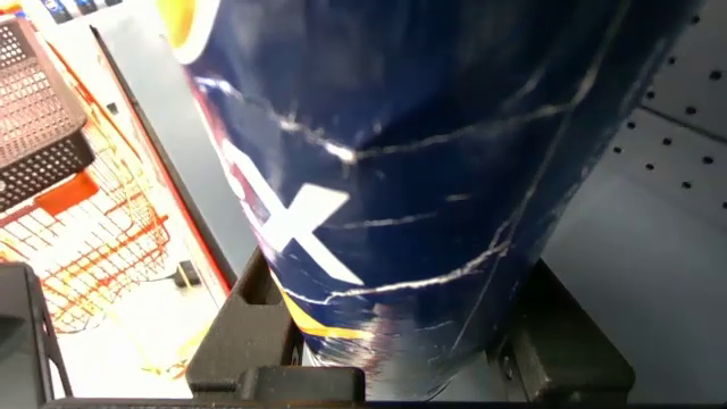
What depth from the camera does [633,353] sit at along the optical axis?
0.23m

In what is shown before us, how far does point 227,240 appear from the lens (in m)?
0.32

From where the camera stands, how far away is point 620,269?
10.05 inches

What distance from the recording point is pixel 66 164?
0.55 meters

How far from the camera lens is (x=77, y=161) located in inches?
22.08

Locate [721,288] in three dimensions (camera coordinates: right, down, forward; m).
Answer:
(0.232, 0.055, 0.238)

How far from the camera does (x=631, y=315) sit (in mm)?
238

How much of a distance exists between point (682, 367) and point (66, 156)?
0.73 meters

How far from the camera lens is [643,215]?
274mm

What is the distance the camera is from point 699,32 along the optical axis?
8.63 inches

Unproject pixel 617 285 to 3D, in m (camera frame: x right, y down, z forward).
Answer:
(0.174, 0.056, 0.250)

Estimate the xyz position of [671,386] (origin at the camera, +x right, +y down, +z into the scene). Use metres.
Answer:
(0.180, 0.107, 0.214)

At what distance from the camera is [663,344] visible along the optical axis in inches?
8.89
